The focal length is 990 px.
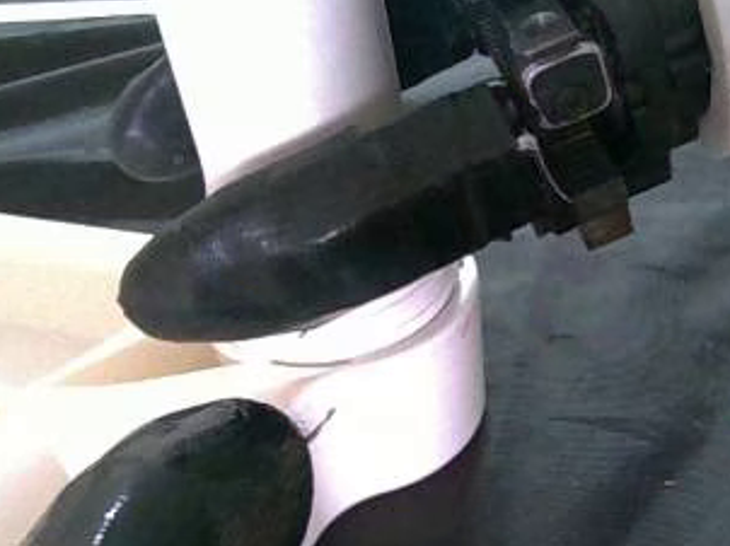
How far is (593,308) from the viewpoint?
0.255 meters

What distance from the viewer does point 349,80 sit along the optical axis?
0.542ft

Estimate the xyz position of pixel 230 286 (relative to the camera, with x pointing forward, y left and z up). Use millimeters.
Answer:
(158, 21, -2)

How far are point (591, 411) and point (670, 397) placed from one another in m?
0.019

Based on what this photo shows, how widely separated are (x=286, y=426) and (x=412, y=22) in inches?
4.10

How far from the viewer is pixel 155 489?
77 mm

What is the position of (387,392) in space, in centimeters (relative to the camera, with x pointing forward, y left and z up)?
(19.2, -0.5, -2.4)

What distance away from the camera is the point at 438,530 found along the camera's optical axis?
20.2 cm

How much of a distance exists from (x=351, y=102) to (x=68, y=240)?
0.340 ft

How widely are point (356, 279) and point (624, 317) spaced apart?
0.385 feet

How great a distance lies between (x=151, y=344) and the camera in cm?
20.1

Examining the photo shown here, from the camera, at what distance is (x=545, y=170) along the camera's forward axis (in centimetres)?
15.4

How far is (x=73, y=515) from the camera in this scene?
2.88 inches

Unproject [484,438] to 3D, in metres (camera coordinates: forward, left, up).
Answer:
(0.222, -0.027, -0.038)

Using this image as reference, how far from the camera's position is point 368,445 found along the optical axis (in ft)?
0.658

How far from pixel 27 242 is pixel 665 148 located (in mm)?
156

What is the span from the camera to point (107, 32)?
44.5 cm

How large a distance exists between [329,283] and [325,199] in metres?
0.013
